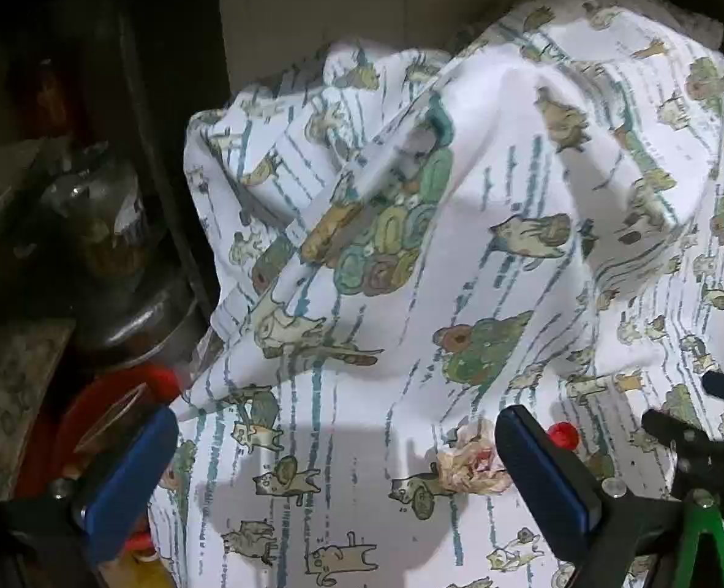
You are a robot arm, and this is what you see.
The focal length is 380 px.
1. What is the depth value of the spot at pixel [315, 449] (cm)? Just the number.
26.3
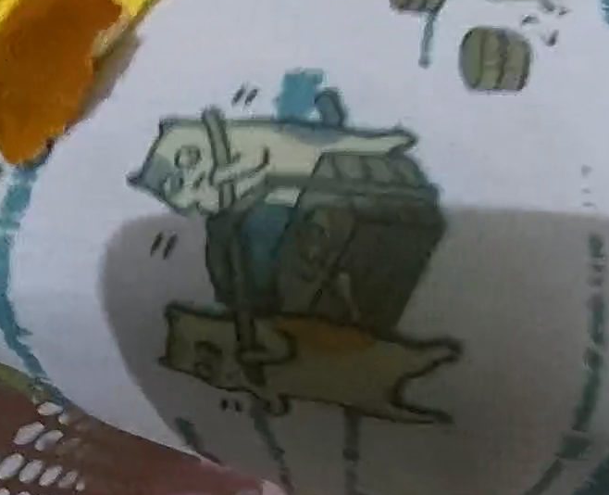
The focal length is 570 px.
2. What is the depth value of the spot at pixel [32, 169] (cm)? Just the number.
9.3
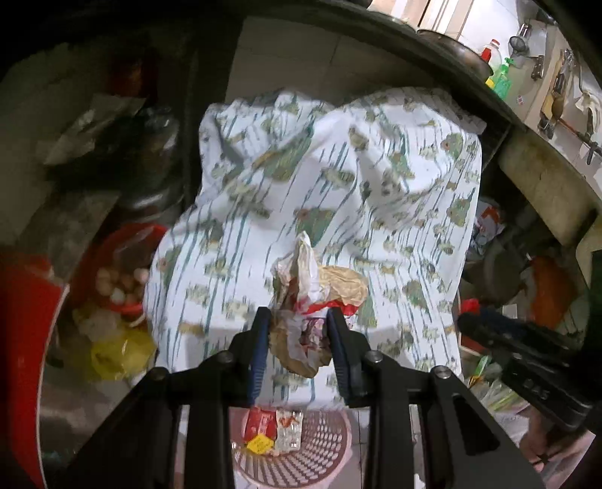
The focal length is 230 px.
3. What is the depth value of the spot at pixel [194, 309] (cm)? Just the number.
31.7
